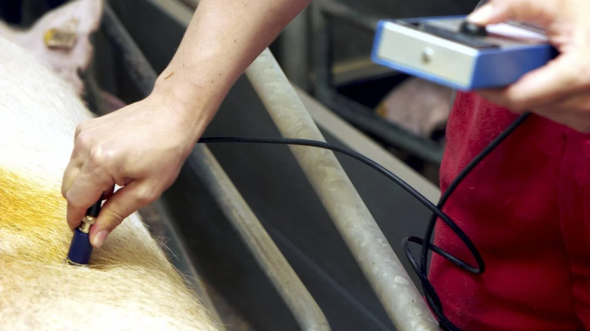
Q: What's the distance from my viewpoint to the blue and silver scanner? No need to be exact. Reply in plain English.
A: Around 753mm.
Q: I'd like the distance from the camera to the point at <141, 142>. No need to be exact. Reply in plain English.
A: That's 970mm.
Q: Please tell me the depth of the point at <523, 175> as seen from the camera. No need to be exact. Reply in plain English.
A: The camera is 1079mm from the point at <523, 175>.
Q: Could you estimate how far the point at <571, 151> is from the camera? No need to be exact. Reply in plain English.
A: About 997mm from the camera.
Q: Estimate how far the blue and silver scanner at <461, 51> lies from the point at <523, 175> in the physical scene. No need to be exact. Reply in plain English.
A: Roughly 376mm.
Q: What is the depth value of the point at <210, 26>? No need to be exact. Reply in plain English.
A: Depth: 965mm.
